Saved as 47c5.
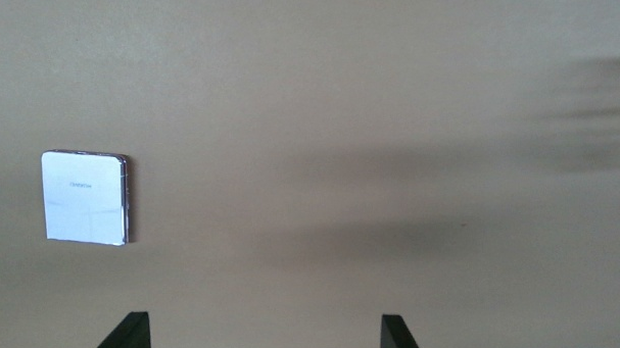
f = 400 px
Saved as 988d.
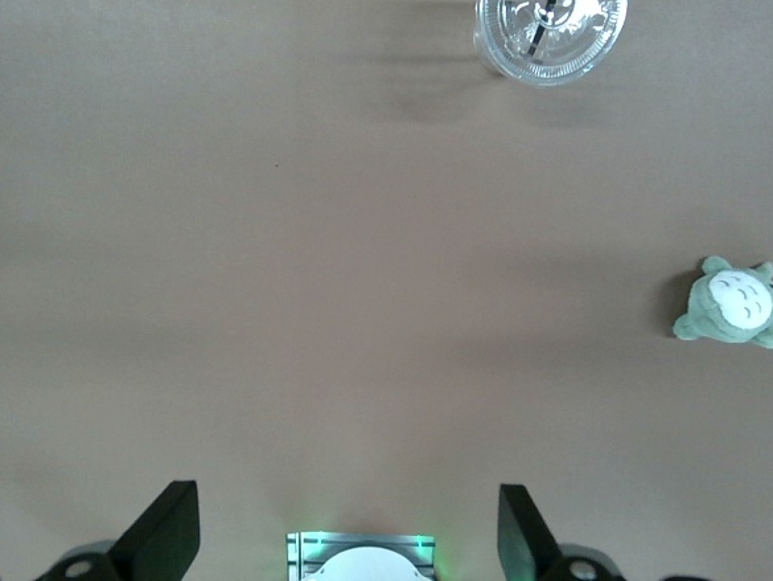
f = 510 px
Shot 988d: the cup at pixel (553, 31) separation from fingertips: 33.8 cm
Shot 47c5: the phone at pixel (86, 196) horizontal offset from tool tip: 17.8 cm left
